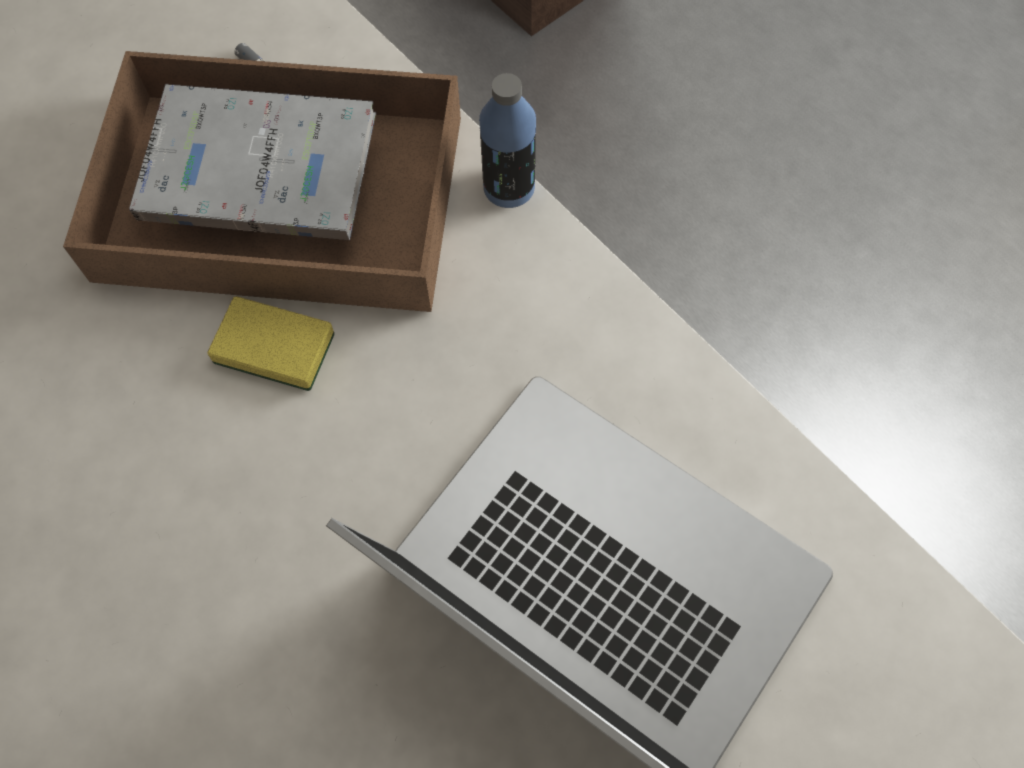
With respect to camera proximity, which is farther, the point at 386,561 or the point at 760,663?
the point at 760,663

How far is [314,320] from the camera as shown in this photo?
112.7cm

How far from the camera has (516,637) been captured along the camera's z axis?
1.001 metres

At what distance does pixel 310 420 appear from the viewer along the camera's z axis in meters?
1.107

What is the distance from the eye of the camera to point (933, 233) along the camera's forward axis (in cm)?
229.6

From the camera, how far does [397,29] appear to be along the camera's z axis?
254.4cm

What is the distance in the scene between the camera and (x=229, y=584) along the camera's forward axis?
3.402 feet

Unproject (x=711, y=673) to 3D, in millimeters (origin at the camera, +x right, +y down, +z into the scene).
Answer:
(184, 267, 986)

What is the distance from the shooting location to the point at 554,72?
2.486m

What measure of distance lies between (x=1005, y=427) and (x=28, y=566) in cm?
180.1

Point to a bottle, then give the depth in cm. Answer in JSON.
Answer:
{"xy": [508, 144], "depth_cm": 110.3}

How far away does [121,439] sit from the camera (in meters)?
1.100

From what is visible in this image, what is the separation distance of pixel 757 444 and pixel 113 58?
2.937 ft

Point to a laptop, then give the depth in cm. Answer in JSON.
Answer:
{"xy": [609, 578], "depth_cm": 102.2}

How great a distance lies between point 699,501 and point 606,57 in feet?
5.563

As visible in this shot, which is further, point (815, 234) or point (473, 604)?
point (815, 234)

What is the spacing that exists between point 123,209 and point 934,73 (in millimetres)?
1968

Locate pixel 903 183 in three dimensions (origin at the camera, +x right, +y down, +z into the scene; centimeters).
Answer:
(86.1, -44.1, 234.9)

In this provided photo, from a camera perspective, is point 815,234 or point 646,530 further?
point 815,234
